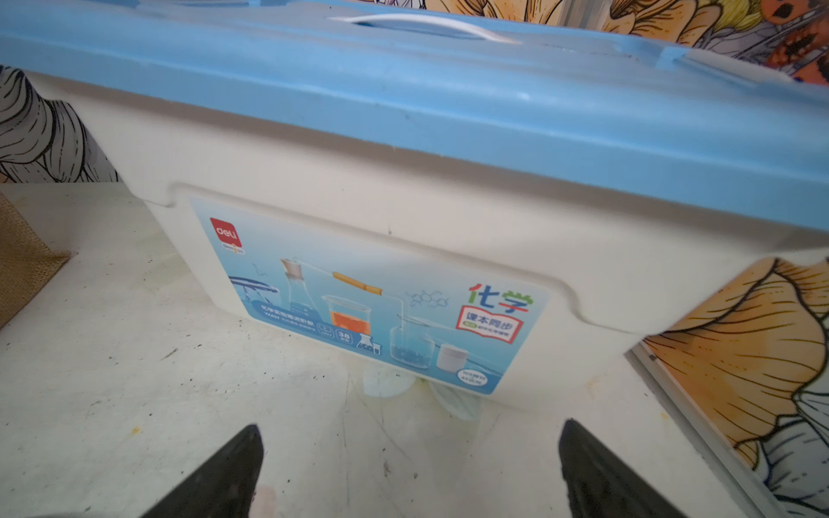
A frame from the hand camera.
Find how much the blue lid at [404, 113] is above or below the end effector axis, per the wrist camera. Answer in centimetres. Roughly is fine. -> Up 9 cm
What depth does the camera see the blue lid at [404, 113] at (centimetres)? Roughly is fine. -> 8 cm
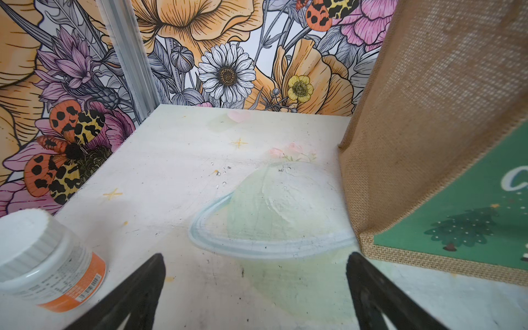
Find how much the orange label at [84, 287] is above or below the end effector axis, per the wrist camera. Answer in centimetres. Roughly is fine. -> Down 7 cm
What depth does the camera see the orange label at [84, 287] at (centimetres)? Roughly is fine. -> 15 cm
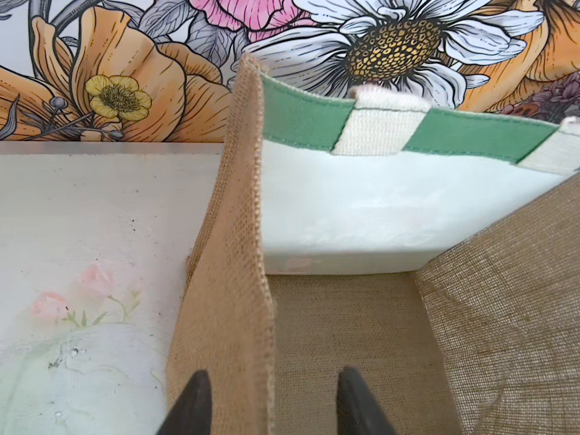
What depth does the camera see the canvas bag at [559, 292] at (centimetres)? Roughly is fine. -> 26 cm
